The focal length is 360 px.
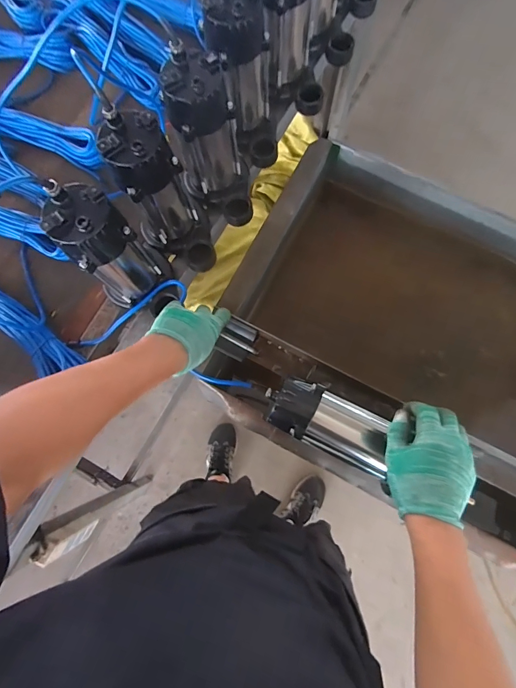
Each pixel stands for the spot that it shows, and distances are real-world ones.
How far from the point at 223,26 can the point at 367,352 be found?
661 millimetres

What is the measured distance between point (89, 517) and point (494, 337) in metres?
1.02

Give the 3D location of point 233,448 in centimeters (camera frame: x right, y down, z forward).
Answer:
(-9.2, 38.7, 133.7)

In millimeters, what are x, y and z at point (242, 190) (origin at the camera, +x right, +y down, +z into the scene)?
(-29, -287, 676)

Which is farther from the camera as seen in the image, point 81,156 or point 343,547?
point 343,547

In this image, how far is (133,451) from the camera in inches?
54.92

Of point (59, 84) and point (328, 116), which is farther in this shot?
point (328, 116)

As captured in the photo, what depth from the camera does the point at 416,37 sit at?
1.68 metres

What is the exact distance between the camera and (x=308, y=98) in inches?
27.45

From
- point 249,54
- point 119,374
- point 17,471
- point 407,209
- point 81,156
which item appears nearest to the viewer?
point 17,471

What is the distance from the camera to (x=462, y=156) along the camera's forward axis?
63.82 inches

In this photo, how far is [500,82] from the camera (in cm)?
165.4

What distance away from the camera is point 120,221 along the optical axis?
0.48m

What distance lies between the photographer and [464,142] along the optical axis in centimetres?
160.0

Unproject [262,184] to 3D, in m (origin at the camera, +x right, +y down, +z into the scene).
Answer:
(0.019, -0.626, 1.418)

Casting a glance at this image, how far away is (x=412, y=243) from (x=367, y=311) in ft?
0.58

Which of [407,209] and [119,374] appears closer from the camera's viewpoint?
[119,374]

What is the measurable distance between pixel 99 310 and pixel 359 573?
1.14m

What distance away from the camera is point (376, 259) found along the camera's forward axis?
2.732ft

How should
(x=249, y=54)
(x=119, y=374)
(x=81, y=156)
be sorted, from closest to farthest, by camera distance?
(x=119, y=374) < (x=249, y=54) < (x=81, y=156)

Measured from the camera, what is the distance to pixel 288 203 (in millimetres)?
688

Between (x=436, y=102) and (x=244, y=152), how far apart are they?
141.4 cm

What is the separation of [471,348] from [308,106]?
2.064 ft
